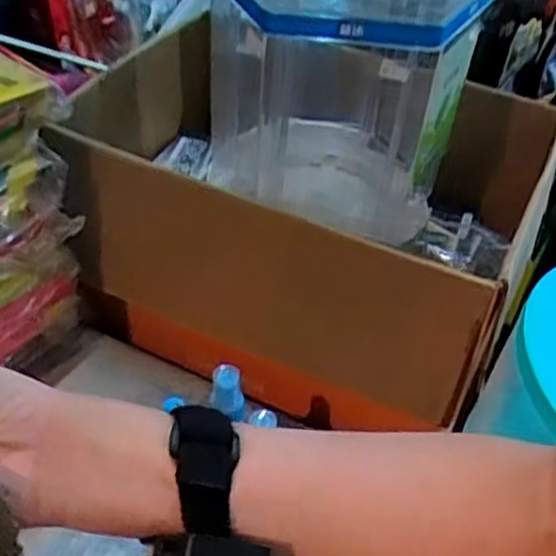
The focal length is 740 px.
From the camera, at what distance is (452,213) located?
0.82m

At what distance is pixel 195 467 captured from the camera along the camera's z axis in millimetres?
278

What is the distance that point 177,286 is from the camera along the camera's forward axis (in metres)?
0.60

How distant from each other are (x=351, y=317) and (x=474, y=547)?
27.9 centimetres

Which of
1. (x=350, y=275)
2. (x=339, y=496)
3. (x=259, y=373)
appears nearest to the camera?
(x=339, y=496)

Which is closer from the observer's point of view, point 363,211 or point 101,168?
point 101,168

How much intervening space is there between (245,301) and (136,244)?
0.317 feet

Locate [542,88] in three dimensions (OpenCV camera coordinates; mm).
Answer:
(292, -208, 831)

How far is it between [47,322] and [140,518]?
14.18 inches

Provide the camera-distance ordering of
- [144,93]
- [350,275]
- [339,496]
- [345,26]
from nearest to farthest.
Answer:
[339,496] → [345,26] → [350,275] → [144,93]

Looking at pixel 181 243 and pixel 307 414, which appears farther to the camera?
pixel 307 414

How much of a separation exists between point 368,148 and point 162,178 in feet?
0.85

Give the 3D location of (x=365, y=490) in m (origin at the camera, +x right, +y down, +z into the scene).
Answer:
(0.034, 0.083, 0.284)

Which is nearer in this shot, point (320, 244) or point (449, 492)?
point (449, 492)

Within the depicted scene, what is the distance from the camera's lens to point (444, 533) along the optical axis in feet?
0.94

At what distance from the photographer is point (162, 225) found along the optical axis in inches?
22.46

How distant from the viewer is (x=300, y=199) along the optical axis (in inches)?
29.17

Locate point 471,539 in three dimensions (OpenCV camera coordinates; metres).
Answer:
(0.077, 0.104, 0.287)

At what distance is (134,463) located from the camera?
0.908 feet

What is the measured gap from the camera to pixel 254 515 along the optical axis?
10.97 inches

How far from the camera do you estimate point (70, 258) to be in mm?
617

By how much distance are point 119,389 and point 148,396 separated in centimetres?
2.4

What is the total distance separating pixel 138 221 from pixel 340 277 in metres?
0.16
